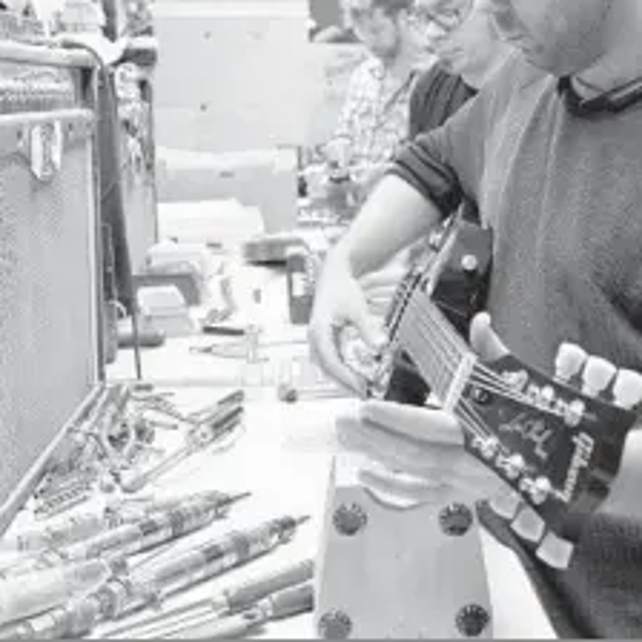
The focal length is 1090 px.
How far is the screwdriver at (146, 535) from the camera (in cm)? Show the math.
Opposite edges: (35, 567), (238, 493)
Physical span across the line of sight ≈ 22.1 cm
Span in the image = sqrt((238 - 35)^2 + (567 - 493)^2) = 216 px
Depth = focal length * physical span / span in the image = 1090 * 22.1 / 216 = 111.5 cm
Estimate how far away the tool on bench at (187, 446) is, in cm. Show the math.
Opposite edges: (117, 480), (244, 406)
Physical span across the line of sight ≈ 19.7 cm
Span in the image = sqrt((244 - 117)^2 + (480 - 406)^2) = 147 px
Depth = focal length * physical span / span in the image = 1090 * 19.7 / 147 = 146.1 cm
